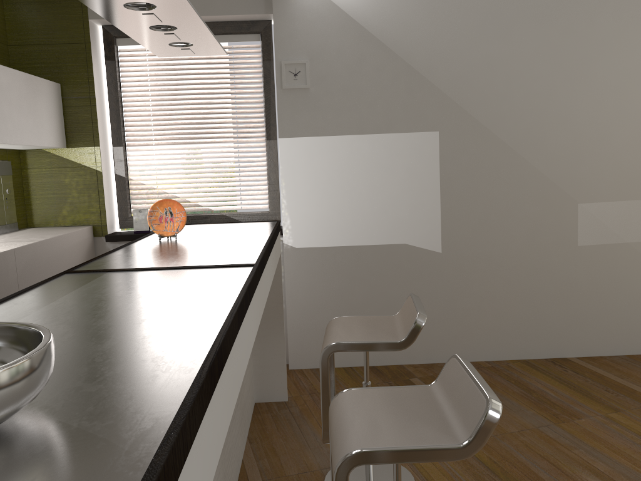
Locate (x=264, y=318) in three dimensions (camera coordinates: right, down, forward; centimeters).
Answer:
(-34, 48, 339)

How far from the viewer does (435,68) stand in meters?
3.74

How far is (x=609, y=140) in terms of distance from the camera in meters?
3.83

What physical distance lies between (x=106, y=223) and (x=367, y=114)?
198cm

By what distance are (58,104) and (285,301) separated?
206 cm

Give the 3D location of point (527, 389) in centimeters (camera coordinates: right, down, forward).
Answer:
(131, 94, 352)

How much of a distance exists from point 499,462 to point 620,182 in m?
2.26

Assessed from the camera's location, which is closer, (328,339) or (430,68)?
(328,339)

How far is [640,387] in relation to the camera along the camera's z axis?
3477mm

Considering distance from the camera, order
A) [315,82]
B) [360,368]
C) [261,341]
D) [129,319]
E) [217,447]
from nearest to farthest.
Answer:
1. [217,447]
2. [129,319]
3. [261,341]
4. [315,82]
5. [360,368]

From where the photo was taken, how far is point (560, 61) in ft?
12.3

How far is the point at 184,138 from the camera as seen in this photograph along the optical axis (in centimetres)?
406

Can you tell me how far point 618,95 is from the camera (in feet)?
12.4

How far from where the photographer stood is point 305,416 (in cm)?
325

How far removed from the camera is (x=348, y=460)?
141 cm

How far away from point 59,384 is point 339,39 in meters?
3.26

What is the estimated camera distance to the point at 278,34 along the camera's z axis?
3.68 metres

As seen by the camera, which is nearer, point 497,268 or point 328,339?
point 328,339

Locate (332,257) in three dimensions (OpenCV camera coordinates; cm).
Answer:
(9, 12, 390)

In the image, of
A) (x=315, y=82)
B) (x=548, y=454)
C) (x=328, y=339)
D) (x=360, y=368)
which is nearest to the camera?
(x=328, y=339)

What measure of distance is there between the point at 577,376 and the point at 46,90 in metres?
3.95

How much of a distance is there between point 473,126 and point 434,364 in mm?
1701

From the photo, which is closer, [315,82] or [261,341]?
[261,341]
